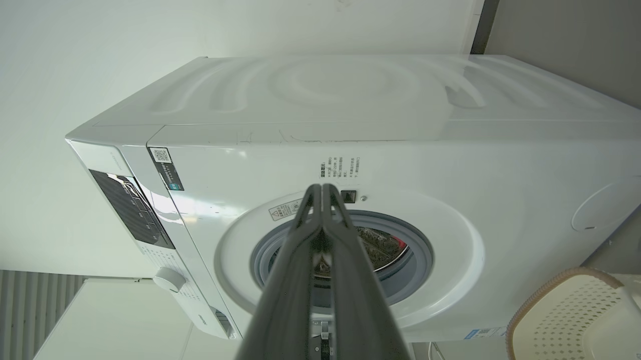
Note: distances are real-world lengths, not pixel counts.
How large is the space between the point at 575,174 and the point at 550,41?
0.42 m

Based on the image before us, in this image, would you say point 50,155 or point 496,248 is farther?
point 50,155

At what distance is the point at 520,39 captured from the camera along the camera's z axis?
62.0 cm

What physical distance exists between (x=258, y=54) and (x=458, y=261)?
0.77 m

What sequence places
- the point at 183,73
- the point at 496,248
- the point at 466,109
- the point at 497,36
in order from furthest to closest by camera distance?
the point at 497,36 → the point at 183,73 → the point at 496,248 → the point at 466,109

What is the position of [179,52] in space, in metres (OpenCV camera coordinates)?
(-0.432, -0.389, 0.759)

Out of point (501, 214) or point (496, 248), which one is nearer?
point (501, 214)

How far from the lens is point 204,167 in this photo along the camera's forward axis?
0.991 ft

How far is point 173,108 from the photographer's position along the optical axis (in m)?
0.36

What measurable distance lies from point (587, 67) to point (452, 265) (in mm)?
468

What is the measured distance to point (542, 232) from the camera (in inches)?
14.79

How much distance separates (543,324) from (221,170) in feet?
2.11

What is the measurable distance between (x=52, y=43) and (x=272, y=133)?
0.96m

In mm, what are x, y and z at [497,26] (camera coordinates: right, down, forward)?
(526, -442, 701)

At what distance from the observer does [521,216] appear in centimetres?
35.3

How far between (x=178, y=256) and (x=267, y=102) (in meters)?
0.30

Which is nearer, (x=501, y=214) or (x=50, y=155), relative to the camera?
(x=501, y=214)

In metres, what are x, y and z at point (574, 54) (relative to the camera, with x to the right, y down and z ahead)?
(0.525, -0.250, 0.475)

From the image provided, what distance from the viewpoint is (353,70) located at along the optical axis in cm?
54.1

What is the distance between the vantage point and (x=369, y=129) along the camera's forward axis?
303mm

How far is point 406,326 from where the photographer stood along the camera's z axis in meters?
0.57

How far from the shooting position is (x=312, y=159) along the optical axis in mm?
294

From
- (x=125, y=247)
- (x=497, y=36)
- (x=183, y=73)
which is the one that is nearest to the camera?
(x=183, y=73)
